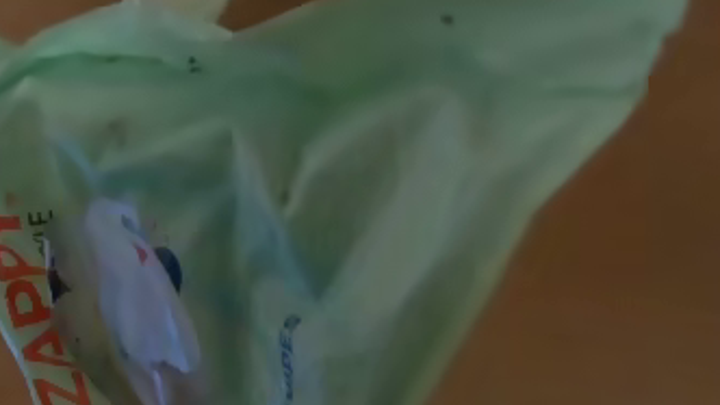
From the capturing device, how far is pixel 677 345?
215 millimetres

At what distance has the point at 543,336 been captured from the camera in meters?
0.22

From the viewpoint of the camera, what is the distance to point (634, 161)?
221 millimetres

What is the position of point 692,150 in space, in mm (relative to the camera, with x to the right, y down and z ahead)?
(92, -14, 221)

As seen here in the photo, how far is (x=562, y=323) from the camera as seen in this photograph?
21.7 centimetres

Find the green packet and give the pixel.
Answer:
(276,280)

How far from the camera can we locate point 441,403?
0.22 metres

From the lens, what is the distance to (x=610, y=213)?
220mm

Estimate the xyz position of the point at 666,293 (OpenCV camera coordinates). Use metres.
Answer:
(0.085, 0.026, 0.217)

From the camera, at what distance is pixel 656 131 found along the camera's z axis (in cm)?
22.2

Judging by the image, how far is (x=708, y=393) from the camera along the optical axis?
0.21 metres

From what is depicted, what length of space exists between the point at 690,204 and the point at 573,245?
33 millimetres
